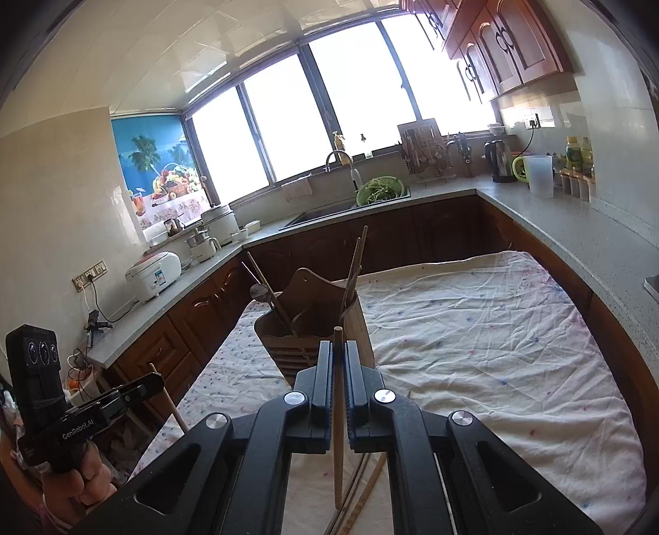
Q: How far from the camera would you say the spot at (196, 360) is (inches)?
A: Looks like 43 in.
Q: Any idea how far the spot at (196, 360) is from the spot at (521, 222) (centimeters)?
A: Somewhere around 146 cm.
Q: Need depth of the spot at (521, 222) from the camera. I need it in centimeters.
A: Close to 60 cm.
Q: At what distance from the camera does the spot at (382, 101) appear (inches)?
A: Roughly 60 in.
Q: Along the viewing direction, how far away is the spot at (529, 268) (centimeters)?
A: 44 cm or so.
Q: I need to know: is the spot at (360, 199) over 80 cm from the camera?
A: Yes.
